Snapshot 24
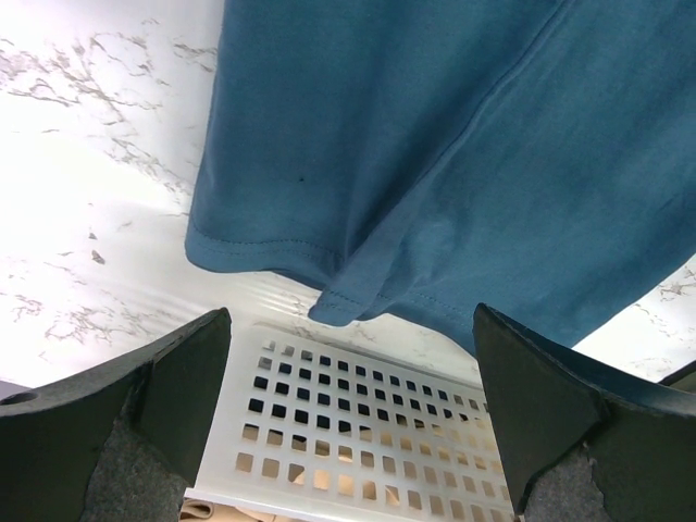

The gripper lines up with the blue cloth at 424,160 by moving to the right.
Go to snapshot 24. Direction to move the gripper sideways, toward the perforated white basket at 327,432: left.
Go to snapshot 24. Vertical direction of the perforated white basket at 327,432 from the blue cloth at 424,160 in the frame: down
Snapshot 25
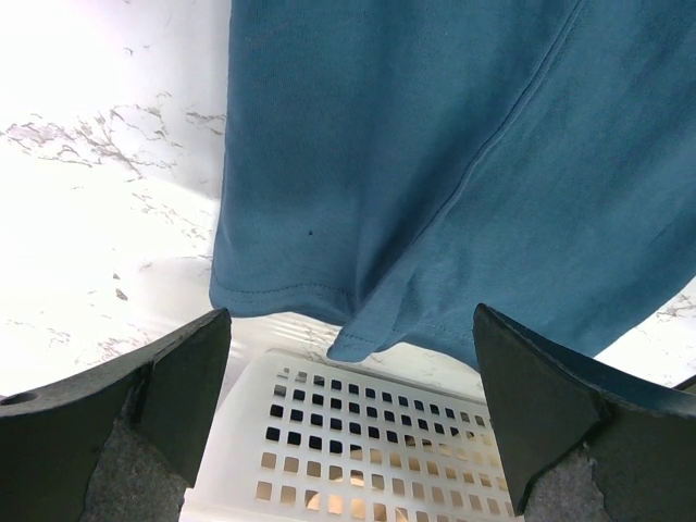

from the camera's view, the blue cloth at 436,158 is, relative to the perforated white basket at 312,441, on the right.
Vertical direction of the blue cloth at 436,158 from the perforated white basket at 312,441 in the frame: up
